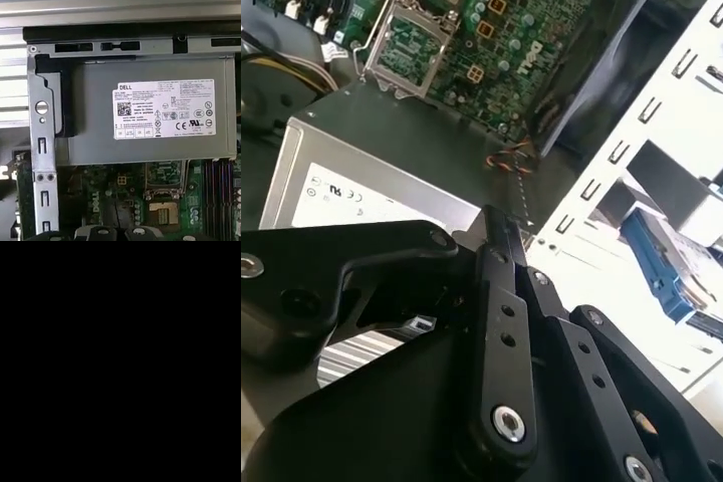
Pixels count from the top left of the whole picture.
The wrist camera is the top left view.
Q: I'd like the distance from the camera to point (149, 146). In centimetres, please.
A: about 22.7 centimetres
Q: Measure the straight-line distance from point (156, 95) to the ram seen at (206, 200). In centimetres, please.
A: about 20.7 centimetres
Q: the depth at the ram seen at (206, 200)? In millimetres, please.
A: about 375 millimetres
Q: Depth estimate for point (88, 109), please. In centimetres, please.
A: about 22.1 centimetres
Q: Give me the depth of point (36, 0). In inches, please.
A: about 14.4 inches
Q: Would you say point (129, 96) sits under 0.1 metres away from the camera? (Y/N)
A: N
